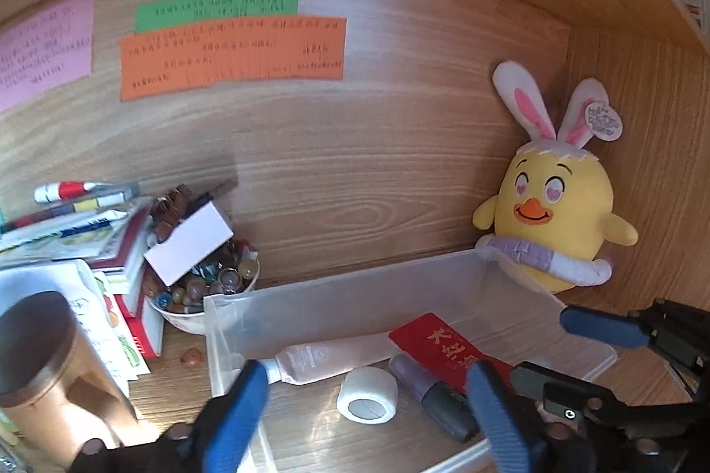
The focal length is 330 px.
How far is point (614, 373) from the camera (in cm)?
26.7
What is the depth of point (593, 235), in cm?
29.4
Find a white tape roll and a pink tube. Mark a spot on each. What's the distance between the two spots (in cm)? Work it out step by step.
White tape roll: pixel (366, 395), depth ~ 20.5 cm
Pink tube: pixel (337, 355), depth ~ 25.8 cm
Offset in the image plane ~ 2.7 cm
Depth offset = 25.8 - 20.5 = 5.3 cm
Straight-line distance = sqrt(offset in the image plane**2 + depth offset**2) = sqrt(2.7**2 + 5.3**2) = 5.9 cm
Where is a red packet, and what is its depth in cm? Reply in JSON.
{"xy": [445, 348], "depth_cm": 26.6}
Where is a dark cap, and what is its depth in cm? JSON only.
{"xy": [432, 393], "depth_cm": 22.5}
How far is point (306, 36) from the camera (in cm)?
23.4
